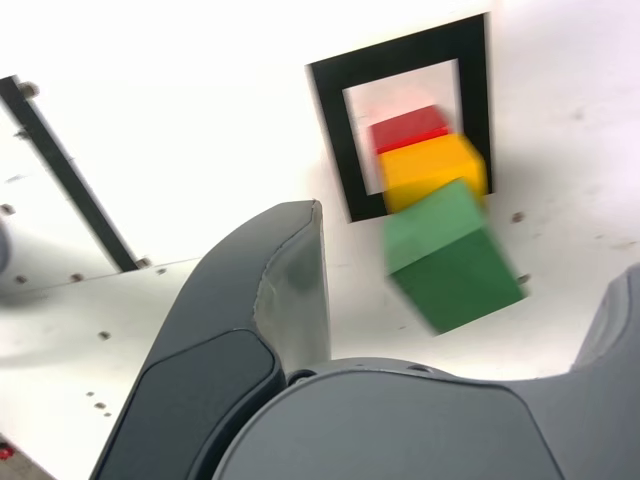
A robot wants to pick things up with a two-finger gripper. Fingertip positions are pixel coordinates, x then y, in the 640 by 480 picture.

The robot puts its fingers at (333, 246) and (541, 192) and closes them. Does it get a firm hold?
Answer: Yes

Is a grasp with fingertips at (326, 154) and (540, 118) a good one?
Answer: No

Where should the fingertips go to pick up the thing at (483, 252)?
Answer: [[366, 261], [516, 209]]

